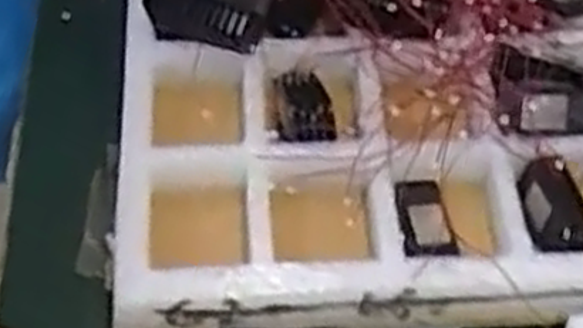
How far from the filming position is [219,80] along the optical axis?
48.0 cm

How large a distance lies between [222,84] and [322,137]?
0.06 m

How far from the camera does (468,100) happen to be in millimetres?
439

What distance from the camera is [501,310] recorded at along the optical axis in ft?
1.35

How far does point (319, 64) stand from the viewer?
474 millimetres

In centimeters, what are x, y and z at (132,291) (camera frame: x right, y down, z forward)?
(-5.7, 4.6, 40.0)

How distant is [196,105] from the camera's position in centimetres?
47.8

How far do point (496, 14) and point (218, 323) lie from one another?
0.18 meters

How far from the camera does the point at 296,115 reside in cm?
43.7

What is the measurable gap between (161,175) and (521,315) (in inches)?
5.84

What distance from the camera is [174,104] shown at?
483 mm

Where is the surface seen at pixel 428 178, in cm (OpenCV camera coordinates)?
(5.5, 0.6, 44.3)

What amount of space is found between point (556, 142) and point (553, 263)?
0.06m

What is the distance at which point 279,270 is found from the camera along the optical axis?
0.40m

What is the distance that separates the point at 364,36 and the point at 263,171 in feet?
0.27

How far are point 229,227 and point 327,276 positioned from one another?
0.07 meters

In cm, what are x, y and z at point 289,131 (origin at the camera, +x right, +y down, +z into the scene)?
(-0.1, -1.3, 44.4)

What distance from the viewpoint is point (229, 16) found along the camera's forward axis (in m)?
0.46
